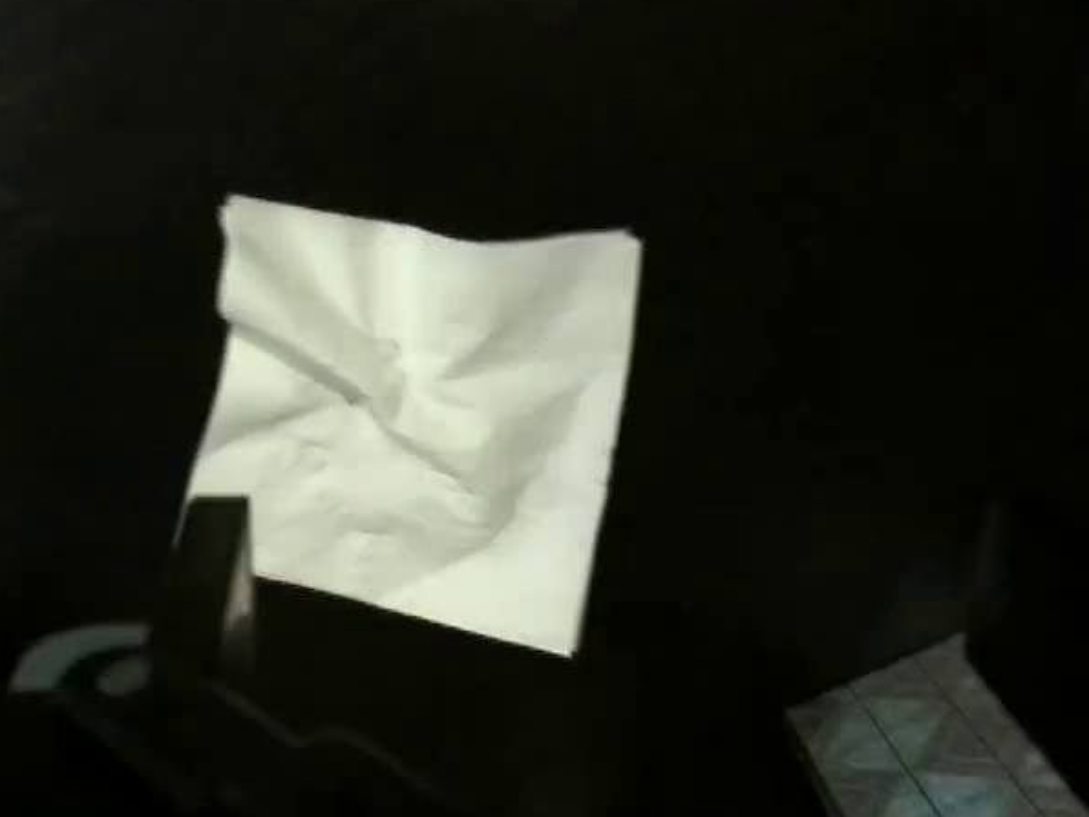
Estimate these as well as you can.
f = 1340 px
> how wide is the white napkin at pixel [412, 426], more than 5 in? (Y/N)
Y
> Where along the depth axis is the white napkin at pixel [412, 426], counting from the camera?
512 mm
